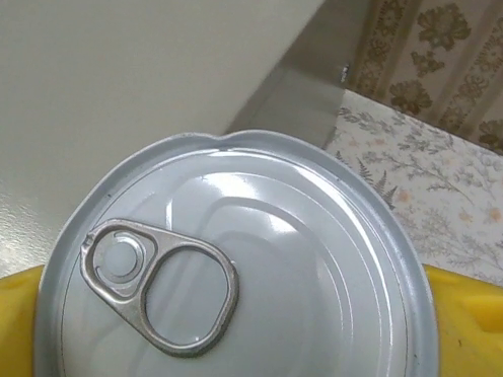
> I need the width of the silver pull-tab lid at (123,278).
1.9 cm
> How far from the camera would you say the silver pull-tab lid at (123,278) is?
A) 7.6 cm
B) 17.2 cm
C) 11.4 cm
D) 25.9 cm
A
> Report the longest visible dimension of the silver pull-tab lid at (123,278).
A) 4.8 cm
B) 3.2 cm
B
